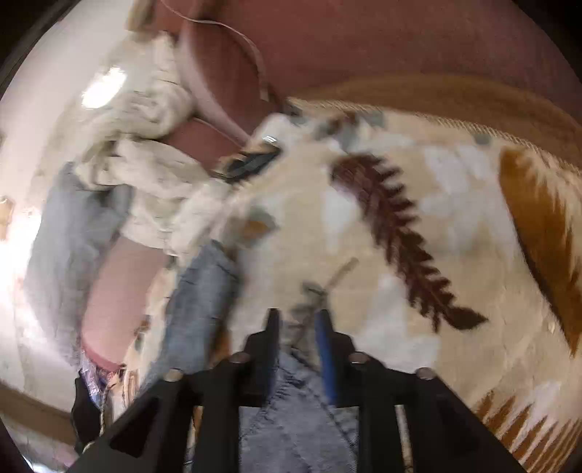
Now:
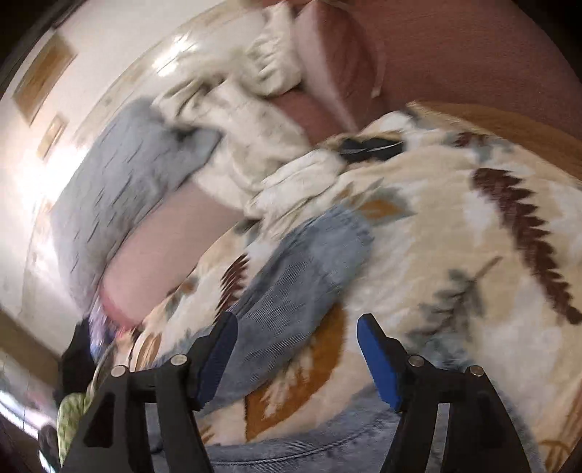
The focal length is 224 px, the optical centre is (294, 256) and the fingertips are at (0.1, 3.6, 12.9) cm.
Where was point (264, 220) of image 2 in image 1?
[179, 255]
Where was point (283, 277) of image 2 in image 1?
[183, 312]
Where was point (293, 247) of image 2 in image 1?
[184, 286]
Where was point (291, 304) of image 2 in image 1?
[191, 333]
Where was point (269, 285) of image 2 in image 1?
[178, 319]
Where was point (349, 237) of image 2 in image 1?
[218, 270]
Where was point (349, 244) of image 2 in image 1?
[218, 277]
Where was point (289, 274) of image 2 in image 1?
[186, 309]
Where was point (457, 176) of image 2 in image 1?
[319, 174]
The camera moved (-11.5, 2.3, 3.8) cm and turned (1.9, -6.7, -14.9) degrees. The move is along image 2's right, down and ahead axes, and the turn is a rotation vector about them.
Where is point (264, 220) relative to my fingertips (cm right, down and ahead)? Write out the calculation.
Same point in image 1: (179, 255)
Lens distortion: too large to triangulate
Depth by eye ≈ 36.1 cm
Right of the camera = (x − centre x) × depth ÷ focal length = (264 − 294) × 36.1 ÷ 224 = -4.8 cm
Down from the camera = (y − centre y) × depth ÷ focal length = (220 − 256) × 36.1 ÷ 224 = -5.8 cm
From the fingertips = (right, down, depth) − fingertips = (-4.8, -5.8, 36.1) − (0.1, 3.6, 12.9) = (-4.9, -9.4, 23.2) cm
Would closing now pinch that exact spot? no
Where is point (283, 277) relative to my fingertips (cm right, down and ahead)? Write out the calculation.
Same point in image 1: (183, 312)
Lens distortion: too large to triangulate
Depth by eye ≈ 23.2 cm
Right of the camera = (x − centre x) × depth ÷ focal length = (283 − 294) × 23.2 ÷ 224 = -1.1 cm
Down from the camera = (y − centre y) × depth ÷ focal length = (277 − 256) × 23.2 ÷ 224 = 2.2 cm
From the fingertips = (right, down, depth) − fingertips = (-1.1, 2.2, 23.2) − (0.1, 3.6, 12.9) = (-1.2, -1.4, 10.3) cm
Would closing now pinch that exact spot? no
